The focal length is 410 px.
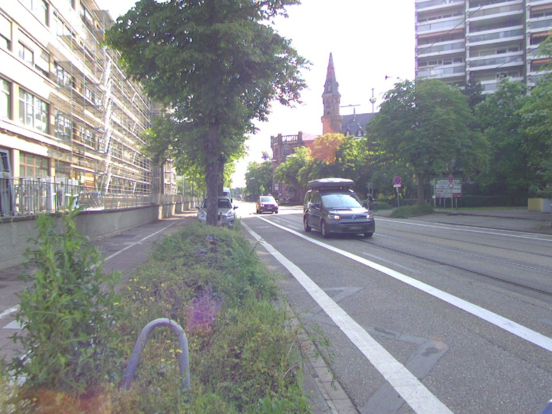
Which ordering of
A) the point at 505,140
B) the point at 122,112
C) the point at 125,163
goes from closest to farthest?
the point at 505,140, the point at 125,163, the point at 122,112

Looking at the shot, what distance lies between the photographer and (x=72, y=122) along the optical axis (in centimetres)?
3312

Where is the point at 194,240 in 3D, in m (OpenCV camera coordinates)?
(-1.46, 0.58, 7.22)

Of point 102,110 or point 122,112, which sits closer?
point 102,110

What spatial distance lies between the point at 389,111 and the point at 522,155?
551 inches

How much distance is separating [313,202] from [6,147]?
19.9 m

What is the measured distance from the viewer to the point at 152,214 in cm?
2504

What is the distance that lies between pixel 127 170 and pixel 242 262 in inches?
2178

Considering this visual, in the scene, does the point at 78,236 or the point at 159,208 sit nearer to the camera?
the point at 78,236

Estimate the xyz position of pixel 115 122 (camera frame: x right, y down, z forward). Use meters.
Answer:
(-18.18, -9.26, 44.71)

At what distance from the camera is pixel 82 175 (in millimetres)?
36524

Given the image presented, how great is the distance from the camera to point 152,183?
2790 inches

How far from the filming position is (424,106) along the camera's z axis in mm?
32238

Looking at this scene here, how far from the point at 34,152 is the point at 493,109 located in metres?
40.1

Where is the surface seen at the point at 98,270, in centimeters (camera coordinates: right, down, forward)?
(-357, 123, 794)

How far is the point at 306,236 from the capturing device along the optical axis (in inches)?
630

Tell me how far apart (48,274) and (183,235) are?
266cm

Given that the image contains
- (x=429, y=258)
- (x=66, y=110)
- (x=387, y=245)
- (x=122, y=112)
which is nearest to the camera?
(x=429, y=258)

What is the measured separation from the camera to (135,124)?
5662 cm

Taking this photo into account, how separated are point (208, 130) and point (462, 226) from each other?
14534mm

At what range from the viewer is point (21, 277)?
7046mm

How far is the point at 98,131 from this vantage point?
43.4 meters

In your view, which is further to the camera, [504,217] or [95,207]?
[504,217]
